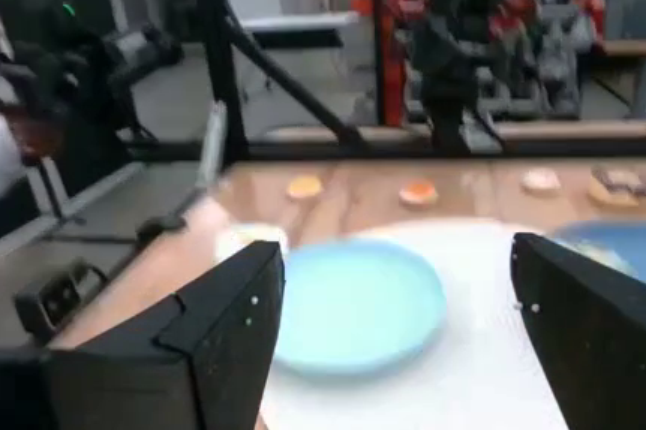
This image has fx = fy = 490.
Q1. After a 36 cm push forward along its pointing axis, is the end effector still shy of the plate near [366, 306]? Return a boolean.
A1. false

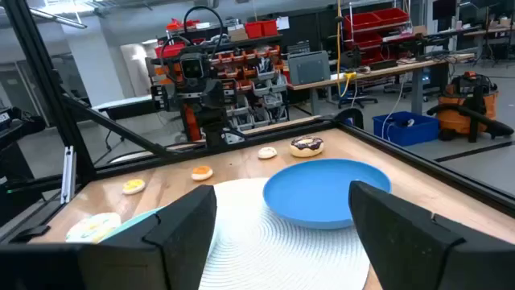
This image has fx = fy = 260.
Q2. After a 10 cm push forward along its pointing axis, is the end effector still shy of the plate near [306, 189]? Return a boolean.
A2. true

